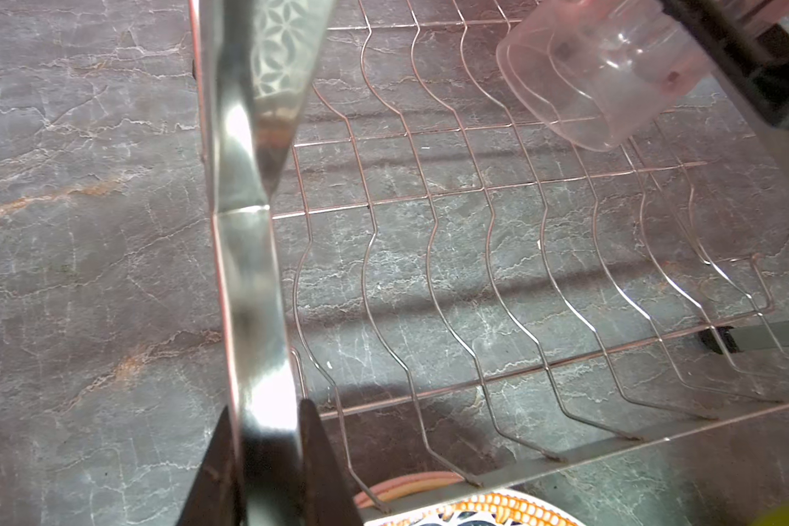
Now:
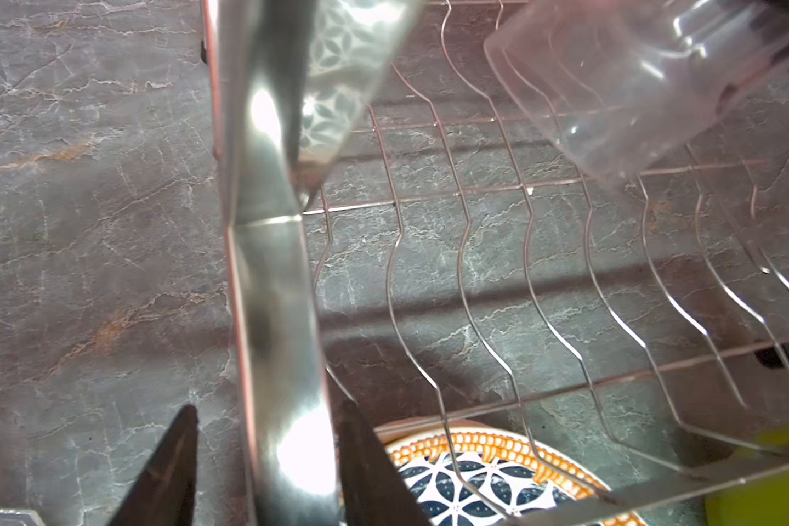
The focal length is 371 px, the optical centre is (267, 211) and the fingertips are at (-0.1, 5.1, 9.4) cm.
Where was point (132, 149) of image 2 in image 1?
[160, 187]
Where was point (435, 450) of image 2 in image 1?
[449, 507]
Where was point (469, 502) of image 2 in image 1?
out of view
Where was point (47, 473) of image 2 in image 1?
[62, 507]
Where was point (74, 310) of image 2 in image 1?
[97, 343]
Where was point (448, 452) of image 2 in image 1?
[462, 510]
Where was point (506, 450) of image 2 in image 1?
[520, 512]
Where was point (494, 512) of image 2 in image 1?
out of view
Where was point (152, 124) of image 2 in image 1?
[180, 164]
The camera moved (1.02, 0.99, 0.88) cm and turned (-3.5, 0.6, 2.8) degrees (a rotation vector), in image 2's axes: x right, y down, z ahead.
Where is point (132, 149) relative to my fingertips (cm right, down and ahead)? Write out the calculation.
In image 1: (160, 187)
Lens distortion: small
Without the rotation = (160, 187) rotated by (3.5, -0.6, -2.8) degrees = (154, 169)
Shift in x = 154 - 132 = 22 px
Pixels from centre = 154 - 267 = -113 px
Depth = (focal length · move right - pixels from centre · move ahead) / shift = (371 · 1.02 - (-113) · 0.88) / 22 = (378.42 - (-99.44)) / 22 = 477.86 / 22 = 21.7 cm
Right of the camera ≈ -7.9 cm
Down from the camera ≈ -3.4 cm
Offset = (right, down, depth) - fingertips = (-7.9, -3.4, 21.7) - (-0.1, 5.1, 9.4) = (-7.8, -8.5, 12.3) cm
Between the fingers? no
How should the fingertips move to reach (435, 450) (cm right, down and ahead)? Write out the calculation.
In image 1: (449, 507)
Lens distortion: small
Without the rotation = (449, 507) rotated by (3.5, -0.6, -2.8) degrees = (449, 462)
Shift in x = 449 - 435 = 14 px
Pixels from centre = 449 - 267 = 182 px
Depth = (focal length · move right - pixels from centre · move ahead) / shift = (371 · 1.02 - 182 · 0.88) / 14 = (378.42 - 160.16) / 14 = 218.26 / 14 = 15.6 cm
Right of the camera ≈ 7.1 cm
Down from the camera ≈ 9.4 cm
Offset = (right, down, depth) - fingertips = (7.1, 9.4, 15.6) - (-0.1, 5.1, 9.4) = (7.2, 4.3, 6.2) cm
Between the fingers? no
